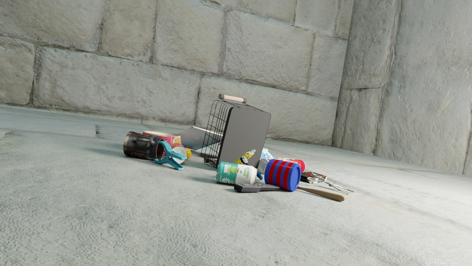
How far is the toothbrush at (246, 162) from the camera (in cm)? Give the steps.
Opposite edges: (240, 157), (263, 178)
Actual size across the view ≈ 8.5 cm
Size in pixels = √((263 − 240)² + (178 − 157)²) = 31 px
Focal length ≈ 340 px
Distance = focal length × actual size / size in pixels = 340 × 8.5 / 31 = 93.2 cm
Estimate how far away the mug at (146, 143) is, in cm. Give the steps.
Opposite edges: (123, 142), (164, 150)
Actual size across the view ≈ 13.2 cm
Size in pixels = √((164 − 123)² + (150 − 142)²) = 42 px
Distance = focal length × actual size / size in pixels = 340 × 13.2 / 42 = 106.9 cm
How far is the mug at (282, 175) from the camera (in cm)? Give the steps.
Opposite edges: (264, 171), (300, 178)
Actual size across the view ≈ 10.0 cm
Size in pixels = √((300 − 264)² + (178 − 171)²) = 37 px
Distance = focal length × actual size / size in pixels = 340 × 10.0 / 37 = 91.9 cm
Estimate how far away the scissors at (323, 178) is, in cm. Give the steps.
Opposite edges: (301, 175), (354, 191)
Actual size across the view ≈ 17.0 cm
Size in pixels = √((354 − 301)² + (191 − 175)²) = 55 px
Distance = focal length × actual size / size in pixels = 340 × 17.0 / 55 = 105.1 cm
